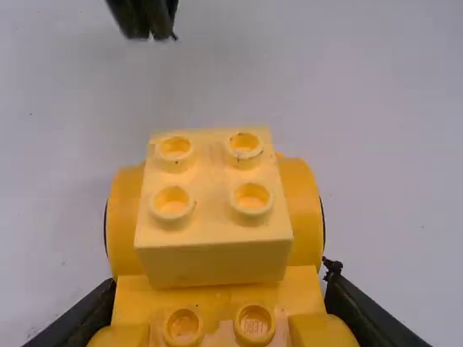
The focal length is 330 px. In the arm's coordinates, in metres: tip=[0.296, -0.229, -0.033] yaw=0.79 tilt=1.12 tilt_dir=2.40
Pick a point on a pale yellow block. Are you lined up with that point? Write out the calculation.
Pale yellow block: at (213, 260)
Spot straight below the gripper: (223, 294)
Error right in the picture ≈ 0.001 m
Error up in the picture ≈ -0.004 m
Picture right, in the arm's axes = (cos(yaw), sin(yaw)) = (cos(0.79), sin(0.79)) = (0.704, 0.710)
Picture up, in the arm's axes = (-sin(yaw), cos(yaw)) = (-0.710, 0.704)
Move = error right × picture right + error up × picture up = 0.001 × (0.704, 0.710) + (-0.004) × (-0.710, 0.704) = (0.004, -0.002) m
Goal = tip + move = (0.296, -0.229) + (0.004, -0.002) = (0.300, -0.231) m
Distance to move = √(0.004² + (-0.002)²) = 0.004 m
Lined up (within 0.02 m)? 0.004 < 0.02, so yes
